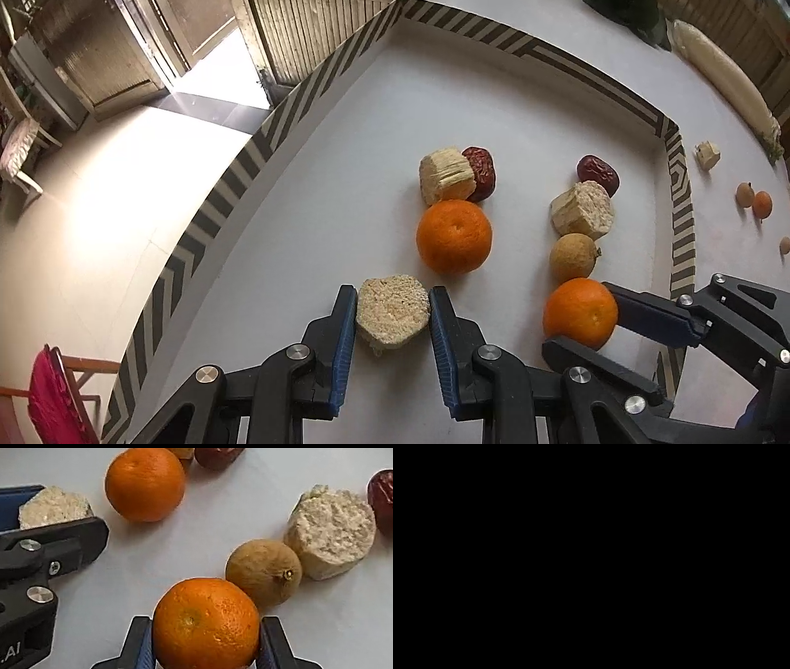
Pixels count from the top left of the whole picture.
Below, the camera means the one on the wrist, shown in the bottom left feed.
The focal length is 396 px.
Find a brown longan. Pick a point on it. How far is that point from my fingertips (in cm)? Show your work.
Where the fingertips would meet: at (202, 637), depth: about 12.9 cm
Brown longan: at (264, 573), depth: about 12.3 cm
Ahead = object depth - fingertip depth = 12.3 - 12.9 = -0.6 cm
Right of the fingertips: about 2.0 cm
Down from the fingertips: about -2.3 cm
Total distance = sqrt(ahead^2 + right^2 + down^2) = sqrt((-0.6)^2 + 2.0^2 + (-2.3)^2) = 3.1 cm
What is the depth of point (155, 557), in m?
0.155
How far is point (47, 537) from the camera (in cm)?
12.7
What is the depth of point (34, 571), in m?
0.106
